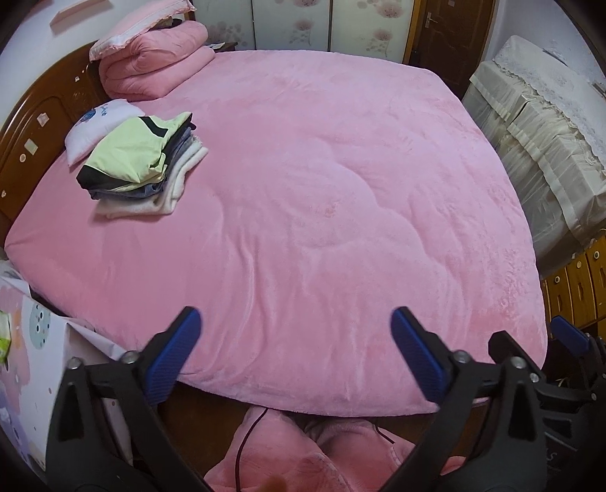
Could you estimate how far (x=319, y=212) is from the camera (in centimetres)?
57.9

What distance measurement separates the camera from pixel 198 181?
63.1 centimetres

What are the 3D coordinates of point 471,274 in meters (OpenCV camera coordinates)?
(0.466, 0.081, 0.503)

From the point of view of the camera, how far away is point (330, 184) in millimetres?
625

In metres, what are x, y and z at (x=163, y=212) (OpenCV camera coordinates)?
(-0.376, -0.091, 0.567)

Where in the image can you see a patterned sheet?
[30, 359]

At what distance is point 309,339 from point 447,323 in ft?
1.09

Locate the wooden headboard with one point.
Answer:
(30, 132)

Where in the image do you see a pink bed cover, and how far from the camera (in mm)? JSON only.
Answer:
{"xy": [322, 197], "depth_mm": 601}

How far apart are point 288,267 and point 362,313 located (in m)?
0.19

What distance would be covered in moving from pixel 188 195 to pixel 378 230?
52.4cm

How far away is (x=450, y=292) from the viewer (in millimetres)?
483

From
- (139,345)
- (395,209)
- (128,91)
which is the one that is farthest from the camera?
(128,91)

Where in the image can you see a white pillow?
(99, 125)

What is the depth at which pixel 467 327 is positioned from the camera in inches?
17.47

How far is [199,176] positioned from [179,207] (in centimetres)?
12.3

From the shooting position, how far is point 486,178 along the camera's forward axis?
2.267 ft

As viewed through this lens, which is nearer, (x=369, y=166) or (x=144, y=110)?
(x=369, y=166)

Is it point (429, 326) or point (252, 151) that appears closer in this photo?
point (429, 326)

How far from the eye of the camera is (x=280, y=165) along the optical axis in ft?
2.15

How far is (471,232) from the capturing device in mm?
557
